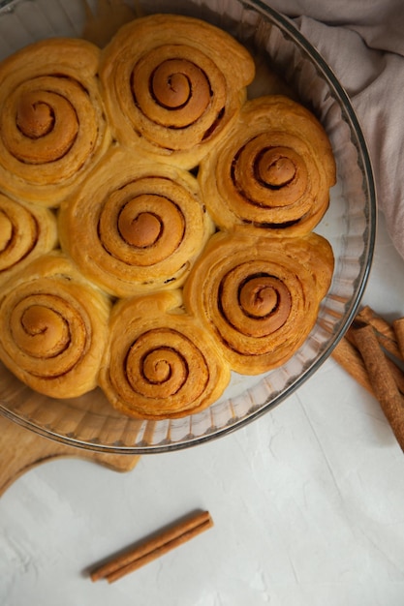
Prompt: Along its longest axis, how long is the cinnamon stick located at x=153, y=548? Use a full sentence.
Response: The maximum extent of the cinnamon stick located at x=153, y=548 is roughly 0.089 m.

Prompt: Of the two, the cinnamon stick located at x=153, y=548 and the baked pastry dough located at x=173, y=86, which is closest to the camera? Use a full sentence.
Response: When the cinnamon stick located at x=153, y=548 and the baked pastry dough located at x=173, y=86 are compared by distance to the camera, the closer is the baked pastry dough.

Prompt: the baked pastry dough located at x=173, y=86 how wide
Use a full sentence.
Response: Measured across, the baked pastry dough located at x=173, y=86 comes to 0.078 m.

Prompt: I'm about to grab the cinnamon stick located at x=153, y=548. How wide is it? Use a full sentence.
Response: The true width of the cinnamon stick located at x=153, y=548 is 0.013 m.

